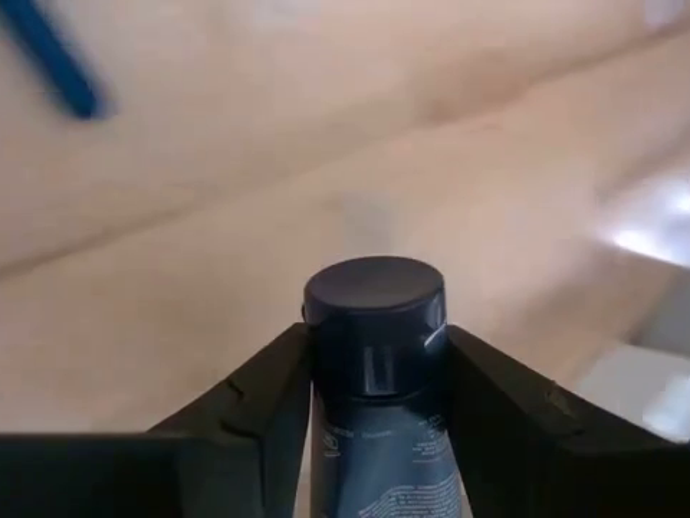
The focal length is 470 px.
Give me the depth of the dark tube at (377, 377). about 8.6 centimeters
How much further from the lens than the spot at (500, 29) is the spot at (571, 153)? about 5.8 centimeters
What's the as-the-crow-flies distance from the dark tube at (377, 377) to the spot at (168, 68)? about 9.8 centimeters
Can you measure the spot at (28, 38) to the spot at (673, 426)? about 31.8 centimeters
